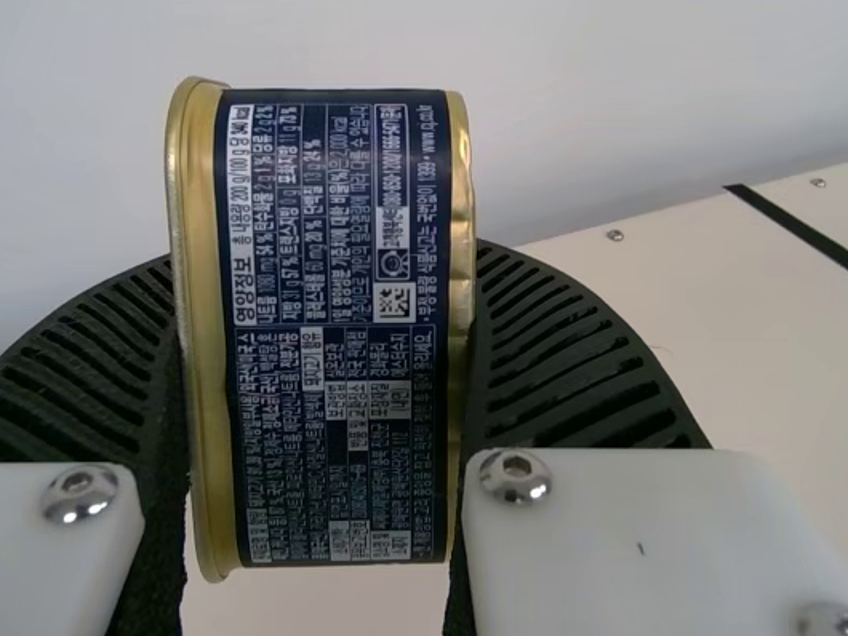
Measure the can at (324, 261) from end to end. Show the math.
Real size ≈ 8.1 cm
Edges: (313, 90), (344, 563)
Apparent size = √((344 - 313)² + (563 - 90)²) = 474 px
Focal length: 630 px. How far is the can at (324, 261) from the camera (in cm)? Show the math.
Depth = focal length · real size / apparent size = 630 · 8.1 / 474 = 10.8 cm
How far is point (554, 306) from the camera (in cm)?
10.5
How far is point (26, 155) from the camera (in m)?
0.40
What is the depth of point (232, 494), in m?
0.10
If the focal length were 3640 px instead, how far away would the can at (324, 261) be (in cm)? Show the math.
Depth = focal length · real size / apparent size = 3640 · 8.1 / 474 = 62.2 cm
